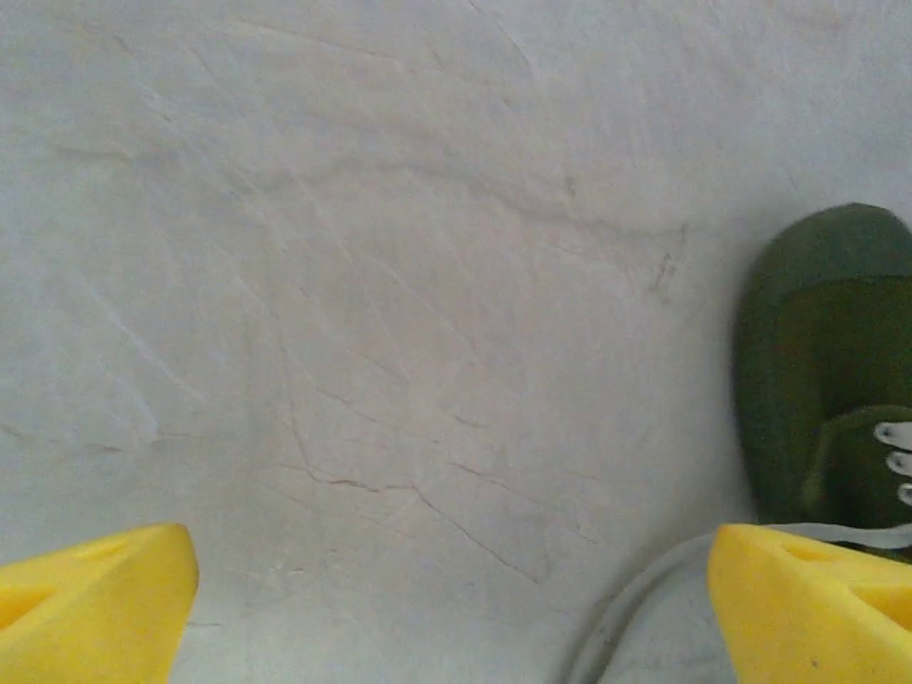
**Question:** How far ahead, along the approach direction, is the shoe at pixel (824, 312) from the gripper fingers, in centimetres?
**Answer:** 14.5 cm

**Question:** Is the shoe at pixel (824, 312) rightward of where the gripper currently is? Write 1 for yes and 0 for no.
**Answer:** 1

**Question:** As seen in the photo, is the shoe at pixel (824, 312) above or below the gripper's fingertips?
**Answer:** above

